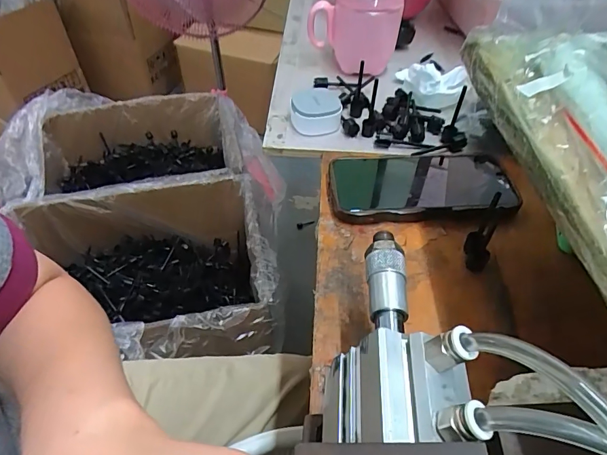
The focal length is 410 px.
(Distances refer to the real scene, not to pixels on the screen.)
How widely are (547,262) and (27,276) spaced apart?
388 millimetres

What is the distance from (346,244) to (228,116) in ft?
2.480

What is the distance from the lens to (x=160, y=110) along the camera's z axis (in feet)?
3.349

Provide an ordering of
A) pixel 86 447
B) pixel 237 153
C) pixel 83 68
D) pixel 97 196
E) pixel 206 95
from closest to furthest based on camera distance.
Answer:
pixel 86 447 → pixel 97 196 → pixel 237 153 → pixel 206 95 → pixel 83 68

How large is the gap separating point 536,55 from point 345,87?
0.905ft

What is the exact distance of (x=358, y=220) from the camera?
0.360 meters

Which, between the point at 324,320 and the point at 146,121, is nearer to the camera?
the point at 324,320

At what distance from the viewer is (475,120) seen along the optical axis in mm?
437

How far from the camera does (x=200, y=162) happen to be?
105.1cm

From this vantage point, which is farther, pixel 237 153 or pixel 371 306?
pixel 237 153

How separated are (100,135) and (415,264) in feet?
3.101

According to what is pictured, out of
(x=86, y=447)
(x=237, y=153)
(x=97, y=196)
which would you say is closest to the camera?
(x=86, y=447)

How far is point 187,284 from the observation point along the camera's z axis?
80.0 cm

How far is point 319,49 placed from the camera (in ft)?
1.796

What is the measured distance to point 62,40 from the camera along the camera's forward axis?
4.855 feet

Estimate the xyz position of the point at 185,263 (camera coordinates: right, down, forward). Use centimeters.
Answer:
(-23.4, 7.2, 81.2)

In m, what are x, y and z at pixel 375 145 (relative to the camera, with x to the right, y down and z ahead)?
(0.078, -0.088, 0.449)

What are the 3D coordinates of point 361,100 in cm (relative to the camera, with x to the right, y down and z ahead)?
(6.8, -14.8, 48.9)

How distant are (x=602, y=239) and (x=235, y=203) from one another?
71.9cm

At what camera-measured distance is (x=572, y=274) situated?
0.333 metres

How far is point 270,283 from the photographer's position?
63.3cm

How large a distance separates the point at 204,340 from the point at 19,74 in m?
1.324

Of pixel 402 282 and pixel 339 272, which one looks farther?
pixel 339 272
